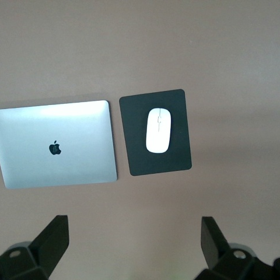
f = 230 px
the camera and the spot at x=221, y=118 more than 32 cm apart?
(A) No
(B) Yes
B
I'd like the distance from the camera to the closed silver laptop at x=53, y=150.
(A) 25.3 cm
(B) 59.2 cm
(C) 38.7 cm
B
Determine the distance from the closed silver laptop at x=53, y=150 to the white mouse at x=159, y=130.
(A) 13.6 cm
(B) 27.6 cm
B
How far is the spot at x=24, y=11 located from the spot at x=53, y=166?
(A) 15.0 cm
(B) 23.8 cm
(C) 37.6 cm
C
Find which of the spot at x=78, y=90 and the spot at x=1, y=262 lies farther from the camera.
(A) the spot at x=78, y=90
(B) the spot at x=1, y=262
A
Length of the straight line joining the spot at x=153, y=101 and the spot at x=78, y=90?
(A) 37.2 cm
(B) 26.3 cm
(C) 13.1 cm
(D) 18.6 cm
D
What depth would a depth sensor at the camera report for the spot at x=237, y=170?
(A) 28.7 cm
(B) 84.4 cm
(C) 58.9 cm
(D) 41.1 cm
C
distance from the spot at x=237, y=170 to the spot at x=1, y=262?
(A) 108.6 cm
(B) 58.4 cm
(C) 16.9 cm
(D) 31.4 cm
B
